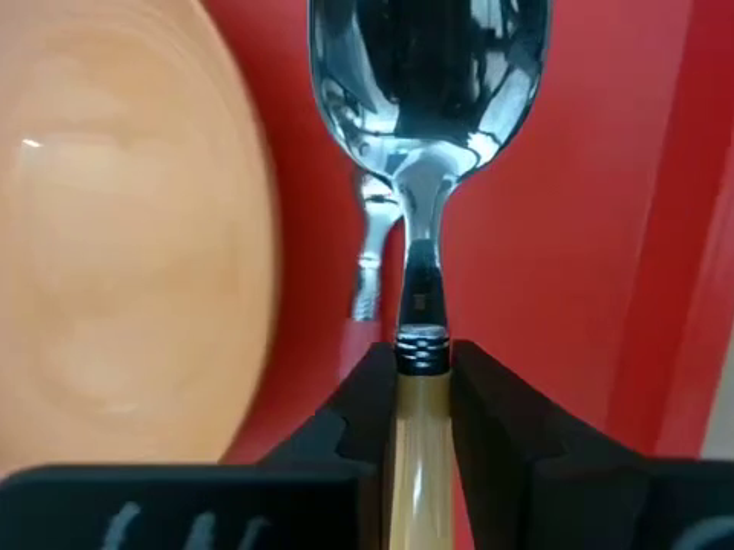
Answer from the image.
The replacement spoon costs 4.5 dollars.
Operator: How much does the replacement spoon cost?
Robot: It costs 4.5 dollars.
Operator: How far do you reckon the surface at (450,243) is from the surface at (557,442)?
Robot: In the real scene, the surface at (450,243) and the surface at (557,442) are separated by 11.6 cm, point to point.
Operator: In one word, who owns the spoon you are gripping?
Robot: Unknown
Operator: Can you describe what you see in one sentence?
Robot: My black gripper is holding a metal spoon by its yellowish handle over a red surface, with another utensil beneath it and an orange dish to the left.
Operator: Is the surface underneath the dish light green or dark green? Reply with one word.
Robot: Neither
